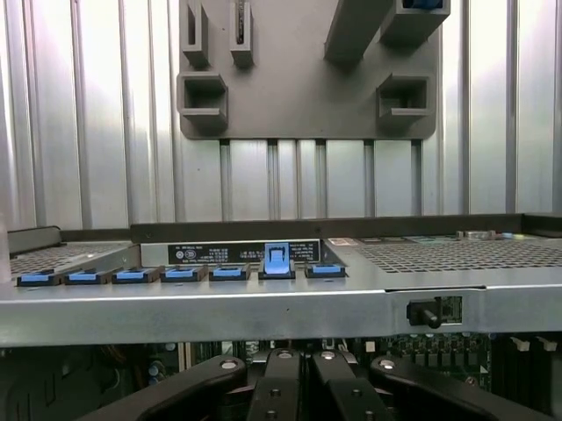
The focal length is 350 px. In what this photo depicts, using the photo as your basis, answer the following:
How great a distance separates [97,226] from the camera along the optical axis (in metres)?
0.297

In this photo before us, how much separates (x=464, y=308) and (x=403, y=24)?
0.228 metres

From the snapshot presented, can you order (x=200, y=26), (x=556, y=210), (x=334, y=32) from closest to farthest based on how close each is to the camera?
(x=334, y=32)
(x=200, y=26)
(x=556, y=210)

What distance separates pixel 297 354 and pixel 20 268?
0.175 metres

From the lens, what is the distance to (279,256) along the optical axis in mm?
161

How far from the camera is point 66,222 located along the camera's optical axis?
0.297 m

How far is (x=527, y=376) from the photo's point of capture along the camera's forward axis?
27.3 centimetres

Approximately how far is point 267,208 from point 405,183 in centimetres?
12.0

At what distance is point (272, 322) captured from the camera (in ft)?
0.405

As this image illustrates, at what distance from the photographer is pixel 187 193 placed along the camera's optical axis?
296 millimetres

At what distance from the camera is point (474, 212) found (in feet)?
0.963

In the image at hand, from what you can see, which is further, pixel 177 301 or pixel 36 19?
pixel 36 19

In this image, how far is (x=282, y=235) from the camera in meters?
0.275

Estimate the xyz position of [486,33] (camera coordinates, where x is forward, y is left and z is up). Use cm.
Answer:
(28.9, -17.4, 15.3)

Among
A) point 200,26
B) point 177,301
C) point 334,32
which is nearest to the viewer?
point 177,301

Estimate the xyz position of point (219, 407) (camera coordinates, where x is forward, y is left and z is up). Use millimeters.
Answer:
(95, 17, -53)

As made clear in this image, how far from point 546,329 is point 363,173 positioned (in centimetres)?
19.0

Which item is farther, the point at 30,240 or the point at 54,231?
the point at 54,231

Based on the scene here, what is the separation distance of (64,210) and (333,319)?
0.272 meters

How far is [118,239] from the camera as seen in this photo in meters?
0.293

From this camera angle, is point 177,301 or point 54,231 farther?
point 54,231

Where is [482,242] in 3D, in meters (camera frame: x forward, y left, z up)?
(0.227, -0.134, -0.018)

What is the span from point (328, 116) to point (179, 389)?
0.249 m
